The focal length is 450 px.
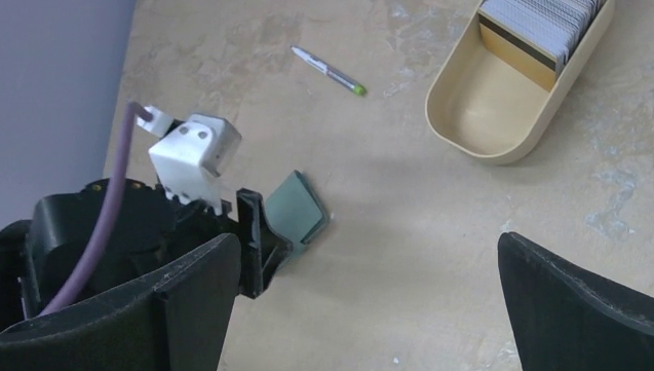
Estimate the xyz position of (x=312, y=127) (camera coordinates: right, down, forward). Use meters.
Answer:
(-0.015, -0.067, 0.531)

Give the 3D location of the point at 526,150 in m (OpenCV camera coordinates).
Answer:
(0.169, -0.030, 0.363)

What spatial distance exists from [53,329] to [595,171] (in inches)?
14.98

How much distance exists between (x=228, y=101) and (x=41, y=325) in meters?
0.570

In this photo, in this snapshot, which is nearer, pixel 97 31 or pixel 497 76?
pixel 497 76

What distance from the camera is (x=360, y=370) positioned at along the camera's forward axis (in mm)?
443

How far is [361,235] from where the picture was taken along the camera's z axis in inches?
18.42

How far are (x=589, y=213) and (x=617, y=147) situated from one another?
0.190 ft

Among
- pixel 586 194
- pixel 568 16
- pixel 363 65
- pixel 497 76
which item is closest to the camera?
pixel 568 16

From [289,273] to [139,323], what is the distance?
0.435 meters

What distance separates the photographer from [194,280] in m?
0.115

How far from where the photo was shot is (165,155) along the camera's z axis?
0.343m

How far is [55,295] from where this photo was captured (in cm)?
26.7

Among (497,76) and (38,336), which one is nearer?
(38,336)

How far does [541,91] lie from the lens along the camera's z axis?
1.237 ft

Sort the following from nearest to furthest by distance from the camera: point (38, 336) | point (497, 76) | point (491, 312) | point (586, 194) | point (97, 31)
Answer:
point (38, 336)
point (586, 194)
point (491, 312)
point (497, 76)
point (97, 31)

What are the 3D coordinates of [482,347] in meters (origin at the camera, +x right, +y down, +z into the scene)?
(0.137, 0.143, 0.377)

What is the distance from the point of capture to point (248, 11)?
0.633 meters

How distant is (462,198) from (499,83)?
0.112 meters

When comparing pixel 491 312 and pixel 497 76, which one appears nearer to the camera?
pixel 491 312

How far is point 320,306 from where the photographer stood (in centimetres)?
48.4

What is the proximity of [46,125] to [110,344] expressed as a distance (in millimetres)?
800

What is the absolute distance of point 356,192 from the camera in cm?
48.1
